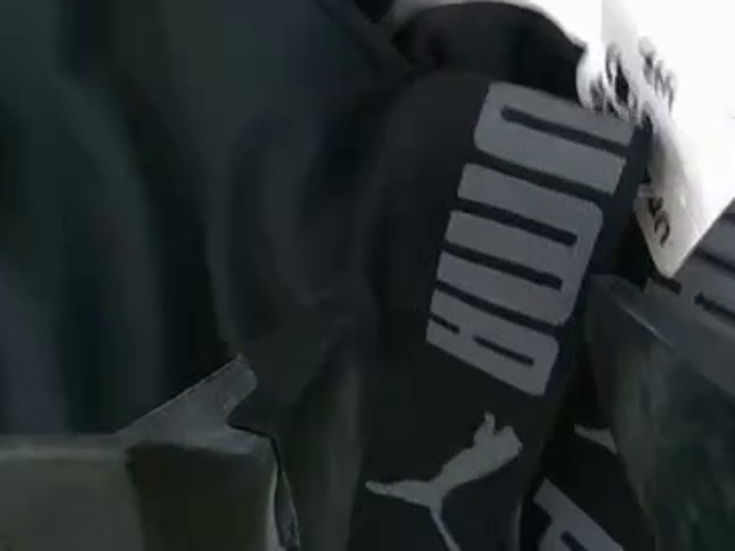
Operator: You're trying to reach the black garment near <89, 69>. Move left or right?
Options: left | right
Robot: left
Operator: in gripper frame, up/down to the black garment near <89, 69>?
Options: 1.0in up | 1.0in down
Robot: 1.0in up
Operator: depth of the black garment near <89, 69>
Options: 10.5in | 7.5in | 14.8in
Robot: 7.5in
